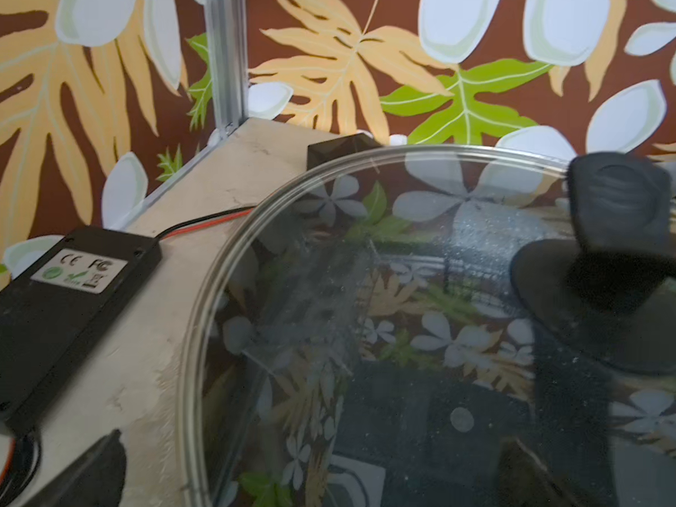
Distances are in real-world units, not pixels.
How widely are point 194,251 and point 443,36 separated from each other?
35.7 cm

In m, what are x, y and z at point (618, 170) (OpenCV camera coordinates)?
(0.103, -0.029, 0.145)

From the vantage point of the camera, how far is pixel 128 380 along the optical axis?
0.22 meters

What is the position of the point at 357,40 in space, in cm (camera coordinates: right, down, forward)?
(2.2, -24.6, 45.9)

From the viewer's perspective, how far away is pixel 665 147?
44.7cm

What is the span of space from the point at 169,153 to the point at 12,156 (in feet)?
0.63

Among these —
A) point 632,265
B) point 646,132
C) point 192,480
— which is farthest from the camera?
point 646,132

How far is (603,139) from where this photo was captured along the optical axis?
0.46 m

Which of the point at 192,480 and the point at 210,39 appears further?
the point at 210,39

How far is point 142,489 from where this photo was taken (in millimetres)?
182

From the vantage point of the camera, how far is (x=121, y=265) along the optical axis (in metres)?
0.25

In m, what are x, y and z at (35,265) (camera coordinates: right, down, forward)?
(-0.204, 0.007, 0.241)

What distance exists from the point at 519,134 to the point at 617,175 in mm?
370

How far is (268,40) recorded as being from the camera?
48.5cm

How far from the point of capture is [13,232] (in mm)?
276

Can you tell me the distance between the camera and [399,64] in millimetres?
464

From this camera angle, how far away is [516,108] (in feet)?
1.51

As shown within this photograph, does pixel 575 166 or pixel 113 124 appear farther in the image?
pixel 113 124

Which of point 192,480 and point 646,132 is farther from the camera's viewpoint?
point 646,132

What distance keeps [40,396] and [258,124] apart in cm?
37.7

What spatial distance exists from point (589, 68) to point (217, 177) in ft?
1.36

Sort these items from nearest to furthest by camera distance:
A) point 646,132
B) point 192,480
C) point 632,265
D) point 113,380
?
point 192,480 < point 632,265 < point 113,380 < point 646,132

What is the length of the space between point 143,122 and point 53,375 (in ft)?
0.91
